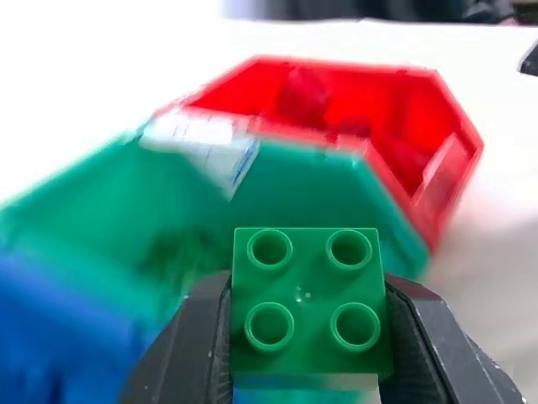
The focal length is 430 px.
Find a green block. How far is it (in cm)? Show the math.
Position in the image: (309, 305)
Endpoints: (311, 229), (311, 387)
Span in the image = 387 - 229 = 158 px
Actual span: about 3.3 cm
Depth = focal length * actual span / span in the image = 430 * 3.3 / 158 = 9.0 cm
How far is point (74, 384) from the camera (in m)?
0.186
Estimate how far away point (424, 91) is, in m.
0.282
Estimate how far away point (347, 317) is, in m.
0.081
